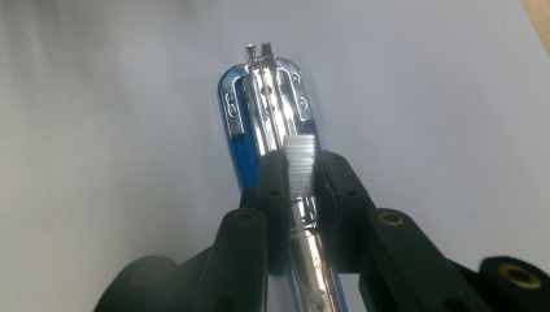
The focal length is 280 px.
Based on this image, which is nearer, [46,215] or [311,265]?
[311,265]

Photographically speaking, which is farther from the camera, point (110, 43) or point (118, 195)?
point (110, 43)

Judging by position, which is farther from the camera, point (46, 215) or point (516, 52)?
point (516, 52)

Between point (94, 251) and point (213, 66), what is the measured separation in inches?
5.48

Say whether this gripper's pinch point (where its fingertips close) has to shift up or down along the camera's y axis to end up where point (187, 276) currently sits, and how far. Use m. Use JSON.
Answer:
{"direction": "down", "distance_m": 0.017}

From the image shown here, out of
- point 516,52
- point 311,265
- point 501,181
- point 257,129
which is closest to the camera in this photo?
point 311,265

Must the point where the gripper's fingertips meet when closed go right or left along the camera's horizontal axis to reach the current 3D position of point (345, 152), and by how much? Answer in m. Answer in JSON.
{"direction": "right", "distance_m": 0.038}

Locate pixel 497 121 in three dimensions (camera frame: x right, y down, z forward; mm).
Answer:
(156, -24, 194)

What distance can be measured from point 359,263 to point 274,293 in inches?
4.22

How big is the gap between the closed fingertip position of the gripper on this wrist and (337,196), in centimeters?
3.9

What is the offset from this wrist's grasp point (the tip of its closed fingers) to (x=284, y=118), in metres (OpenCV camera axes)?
(-0.003, -0.030, 0.050)

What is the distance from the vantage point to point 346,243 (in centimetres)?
7.5

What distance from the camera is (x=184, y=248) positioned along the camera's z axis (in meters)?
0.170

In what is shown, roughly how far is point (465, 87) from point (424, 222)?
10.2 cm

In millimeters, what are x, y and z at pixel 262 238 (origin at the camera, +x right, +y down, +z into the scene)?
(-2, 18, 62)

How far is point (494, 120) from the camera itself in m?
0.195

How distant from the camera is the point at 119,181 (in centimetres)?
17.7

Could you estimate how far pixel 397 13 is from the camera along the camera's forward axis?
0.211 metres

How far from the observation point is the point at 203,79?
7.64 inches

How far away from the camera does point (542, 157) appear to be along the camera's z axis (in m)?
0.190

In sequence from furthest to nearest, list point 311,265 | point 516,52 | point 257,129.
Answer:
point 516,52 > point 257,129 > point 311,265

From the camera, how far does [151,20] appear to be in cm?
20.3

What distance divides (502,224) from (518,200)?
20mm

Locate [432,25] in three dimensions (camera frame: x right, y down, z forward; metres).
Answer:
(0.119, -0.099, 0.210)

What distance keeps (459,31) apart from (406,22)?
4.0 centimetres

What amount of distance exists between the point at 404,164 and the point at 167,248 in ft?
0.522

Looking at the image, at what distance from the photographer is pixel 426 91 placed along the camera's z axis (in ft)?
0.649
